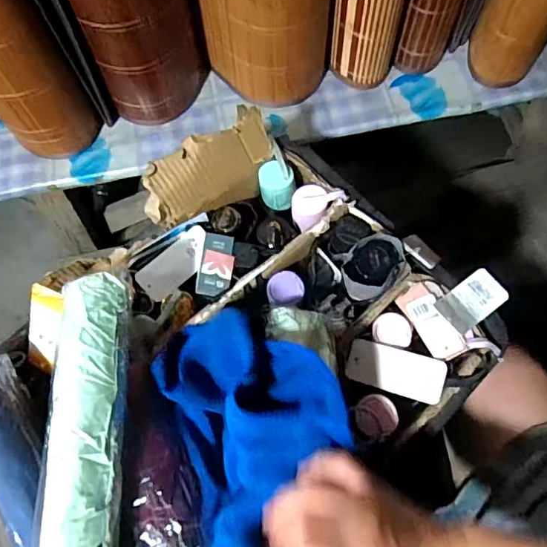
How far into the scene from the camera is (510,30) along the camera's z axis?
2.078ft

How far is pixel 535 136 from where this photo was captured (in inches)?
40.57

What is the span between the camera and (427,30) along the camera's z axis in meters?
0.679

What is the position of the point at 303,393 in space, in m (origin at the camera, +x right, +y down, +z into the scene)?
(0.024, 0.096, 0.392)

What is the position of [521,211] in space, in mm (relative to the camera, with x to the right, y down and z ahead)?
(558, -139, 1104)

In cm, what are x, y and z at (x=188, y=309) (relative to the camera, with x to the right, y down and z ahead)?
(-8.8, 3.8, 50.9)

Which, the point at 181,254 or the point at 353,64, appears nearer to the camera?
the point at 181,254

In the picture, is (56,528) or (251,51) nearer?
(56,528)

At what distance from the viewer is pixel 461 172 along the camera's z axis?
1176 mm

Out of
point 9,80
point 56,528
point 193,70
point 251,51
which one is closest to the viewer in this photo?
point 56,528

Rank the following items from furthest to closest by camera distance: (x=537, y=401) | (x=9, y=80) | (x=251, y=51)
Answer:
(x=251, y=51) → (x=9, y=80) → (x=537, y=401)

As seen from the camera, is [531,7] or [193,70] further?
[193,70]

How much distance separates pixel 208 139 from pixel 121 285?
0.648ft

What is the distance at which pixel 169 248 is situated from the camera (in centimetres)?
53.5

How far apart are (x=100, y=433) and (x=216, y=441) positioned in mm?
107

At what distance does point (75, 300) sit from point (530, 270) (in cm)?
104.1

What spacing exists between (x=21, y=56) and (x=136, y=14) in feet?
0.466

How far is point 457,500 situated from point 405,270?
22.8 centimetres

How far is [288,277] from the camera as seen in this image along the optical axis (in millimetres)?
507

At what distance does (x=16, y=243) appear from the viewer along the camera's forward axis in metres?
1.104

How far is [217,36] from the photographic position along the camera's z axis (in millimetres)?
679

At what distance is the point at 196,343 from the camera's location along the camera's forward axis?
442 mm

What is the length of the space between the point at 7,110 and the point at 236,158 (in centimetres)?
31.2
